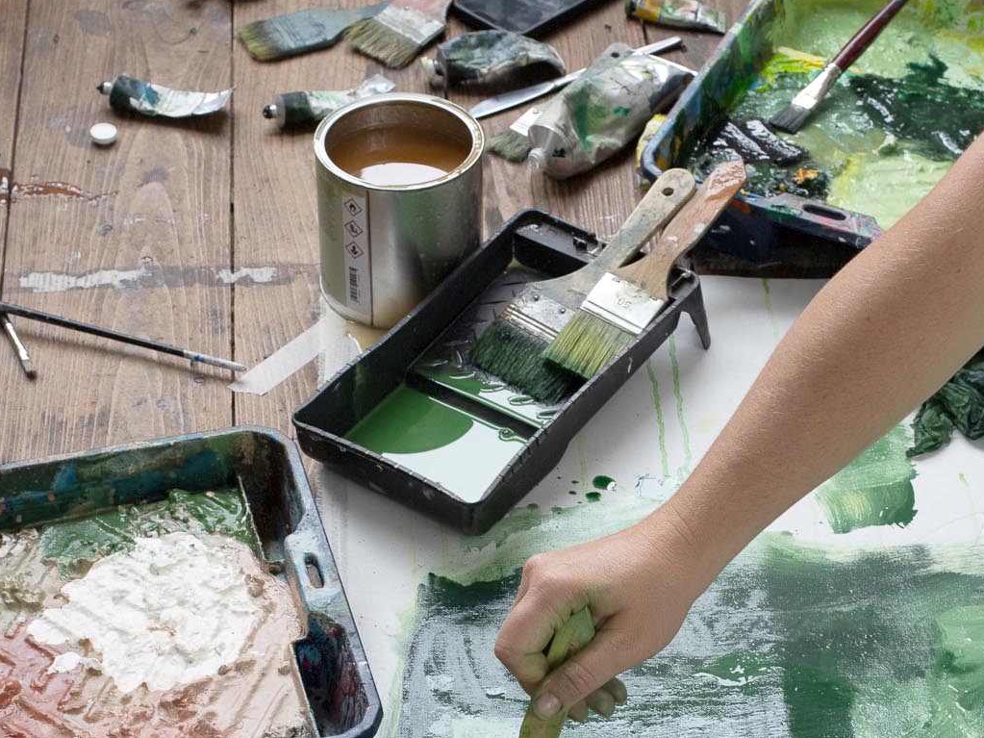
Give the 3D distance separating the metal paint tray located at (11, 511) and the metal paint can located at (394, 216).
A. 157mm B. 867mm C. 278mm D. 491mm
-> C
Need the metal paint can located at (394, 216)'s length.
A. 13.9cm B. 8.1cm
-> A
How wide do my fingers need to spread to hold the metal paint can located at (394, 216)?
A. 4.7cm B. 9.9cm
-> B
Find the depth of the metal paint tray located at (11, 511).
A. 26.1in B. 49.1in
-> B
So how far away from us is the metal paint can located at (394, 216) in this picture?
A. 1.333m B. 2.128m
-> A
